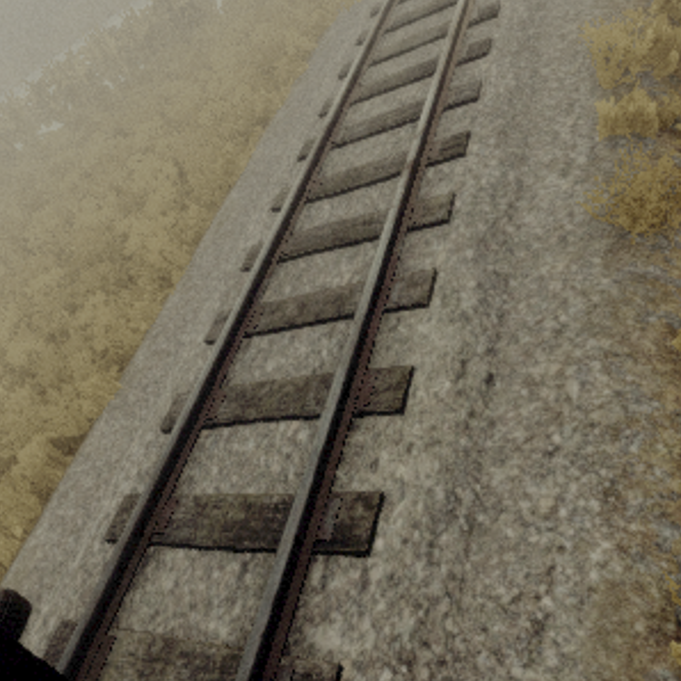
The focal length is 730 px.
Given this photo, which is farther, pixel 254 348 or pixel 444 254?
pixel 254 348

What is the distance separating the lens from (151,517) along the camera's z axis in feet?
19.8

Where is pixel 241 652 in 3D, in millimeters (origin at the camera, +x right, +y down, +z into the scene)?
(-636, 1820, 4864)

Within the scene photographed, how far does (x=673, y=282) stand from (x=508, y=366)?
4.30 feet

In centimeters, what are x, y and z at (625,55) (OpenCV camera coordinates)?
(288, -291, 735)

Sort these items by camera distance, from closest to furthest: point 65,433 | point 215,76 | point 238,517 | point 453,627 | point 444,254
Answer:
point 453,627 → point 238,517 → point 444,254 → point 65,433 → point 215,76

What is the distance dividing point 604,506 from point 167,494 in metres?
3.27

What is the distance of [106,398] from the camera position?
812 centimetres

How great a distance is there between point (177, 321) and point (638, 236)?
4.95 metres

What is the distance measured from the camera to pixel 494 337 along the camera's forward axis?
18.9 feet

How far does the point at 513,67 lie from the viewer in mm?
8182

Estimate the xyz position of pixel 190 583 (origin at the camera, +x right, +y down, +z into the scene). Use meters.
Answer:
(-1.08, 1.64, 5.50)

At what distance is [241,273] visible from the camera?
8101mm

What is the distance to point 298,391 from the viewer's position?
6183 millimetres

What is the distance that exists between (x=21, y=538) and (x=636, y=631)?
19.9 ft

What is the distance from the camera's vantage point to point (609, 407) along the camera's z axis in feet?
16.3

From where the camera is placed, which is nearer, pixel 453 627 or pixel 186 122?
pixel 453 627

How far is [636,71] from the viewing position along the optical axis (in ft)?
22.7

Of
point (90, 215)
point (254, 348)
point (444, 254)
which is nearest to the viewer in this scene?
point (444, 254)

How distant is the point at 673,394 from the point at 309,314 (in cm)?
304

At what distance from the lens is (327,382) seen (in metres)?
6.07

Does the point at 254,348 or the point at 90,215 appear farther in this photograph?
the point at 90,215

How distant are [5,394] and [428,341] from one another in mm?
6224
